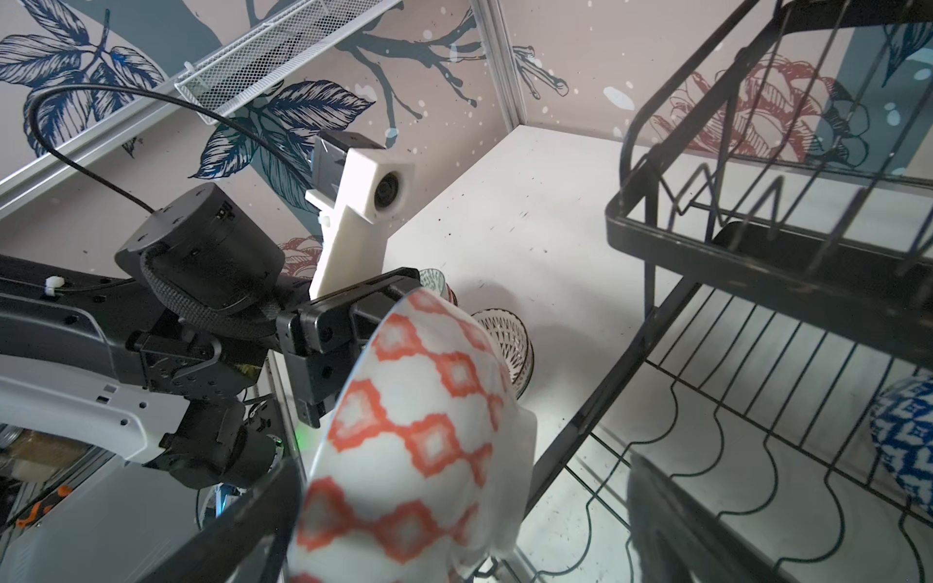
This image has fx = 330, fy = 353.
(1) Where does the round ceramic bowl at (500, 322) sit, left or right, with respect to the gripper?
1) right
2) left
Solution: 1
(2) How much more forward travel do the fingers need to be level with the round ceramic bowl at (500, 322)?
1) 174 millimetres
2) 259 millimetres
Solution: 2
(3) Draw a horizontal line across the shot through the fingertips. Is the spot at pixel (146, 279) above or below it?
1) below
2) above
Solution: 2
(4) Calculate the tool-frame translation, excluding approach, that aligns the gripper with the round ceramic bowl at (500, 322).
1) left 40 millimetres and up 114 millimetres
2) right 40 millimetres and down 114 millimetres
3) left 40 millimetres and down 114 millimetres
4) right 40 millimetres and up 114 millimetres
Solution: 2
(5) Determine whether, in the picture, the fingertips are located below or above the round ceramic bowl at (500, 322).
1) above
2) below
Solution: 2
